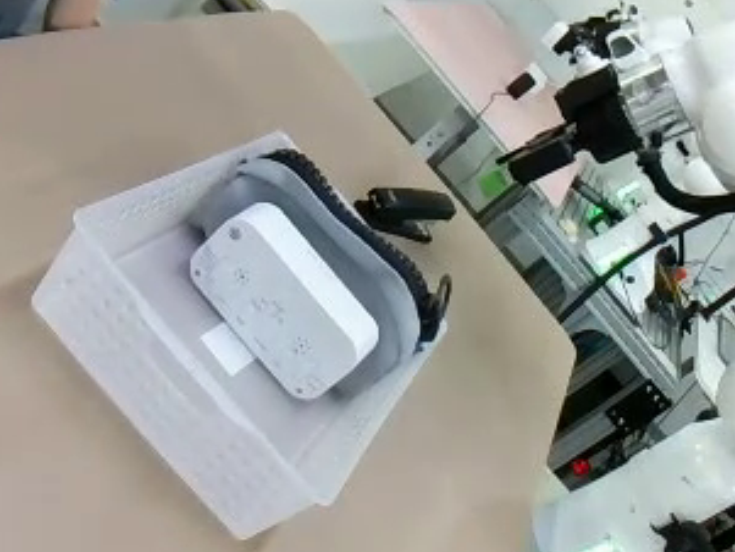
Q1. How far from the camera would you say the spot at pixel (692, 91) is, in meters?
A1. 0.785 meters

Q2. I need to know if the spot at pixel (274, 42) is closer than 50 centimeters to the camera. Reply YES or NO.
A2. NO

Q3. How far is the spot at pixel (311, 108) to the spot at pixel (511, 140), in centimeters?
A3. 93.3 centimeters

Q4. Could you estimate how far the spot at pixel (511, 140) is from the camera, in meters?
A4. 1.820 meters

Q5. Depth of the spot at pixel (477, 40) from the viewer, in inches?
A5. 85.3 inches

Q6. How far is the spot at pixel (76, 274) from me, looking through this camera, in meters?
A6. 0.475 meters

